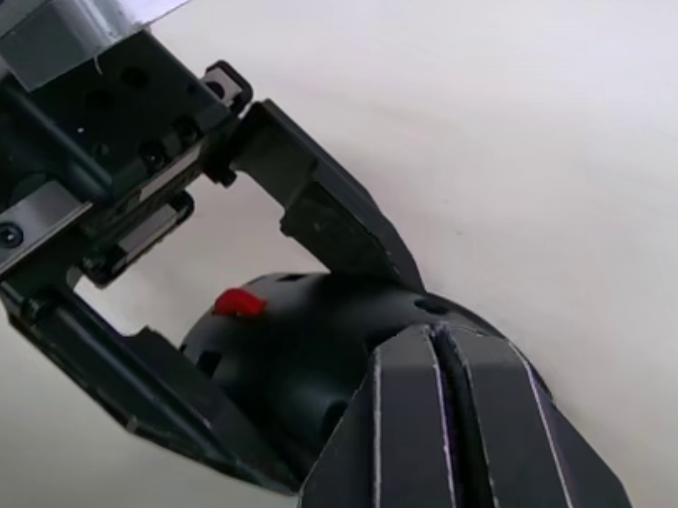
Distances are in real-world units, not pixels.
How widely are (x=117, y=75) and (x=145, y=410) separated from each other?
0.072 m

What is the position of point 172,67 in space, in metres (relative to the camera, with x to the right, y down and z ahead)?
(-0.038, -0.042, 0.152)

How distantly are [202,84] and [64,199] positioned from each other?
4.2cm

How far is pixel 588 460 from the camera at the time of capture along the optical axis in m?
0.063

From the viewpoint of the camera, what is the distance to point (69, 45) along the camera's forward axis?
10.6cm

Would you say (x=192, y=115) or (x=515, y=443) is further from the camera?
(x=192, y=115)

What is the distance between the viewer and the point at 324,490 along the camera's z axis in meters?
0.062

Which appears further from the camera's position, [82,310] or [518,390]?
[82,310]

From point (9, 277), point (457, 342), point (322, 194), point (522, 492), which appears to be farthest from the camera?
point (322, 194)

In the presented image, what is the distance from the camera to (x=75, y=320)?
13.6cm

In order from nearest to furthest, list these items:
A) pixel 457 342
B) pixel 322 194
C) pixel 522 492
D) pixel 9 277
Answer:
pixel 522 492 → pixel 457 342 → pixel 9 277 → pixel 322 194

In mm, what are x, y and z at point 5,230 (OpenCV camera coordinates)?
(-68, -5, 134)

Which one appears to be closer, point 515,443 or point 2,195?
point 515,443

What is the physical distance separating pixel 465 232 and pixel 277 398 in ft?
0.356

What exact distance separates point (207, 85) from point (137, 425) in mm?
85

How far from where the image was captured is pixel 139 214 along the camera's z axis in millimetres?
162

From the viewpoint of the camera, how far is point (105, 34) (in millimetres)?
103

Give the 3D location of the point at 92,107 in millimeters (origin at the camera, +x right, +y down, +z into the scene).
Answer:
(-52, -31, 140)

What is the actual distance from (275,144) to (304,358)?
61 millimetres

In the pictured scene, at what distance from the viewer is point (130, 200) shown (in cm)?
14.6

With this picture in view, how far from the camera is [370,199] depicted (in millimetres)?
181

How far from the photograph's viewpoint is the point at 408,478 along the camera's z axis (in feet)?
0.199

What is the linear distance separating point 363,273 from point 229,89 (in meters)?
0.060
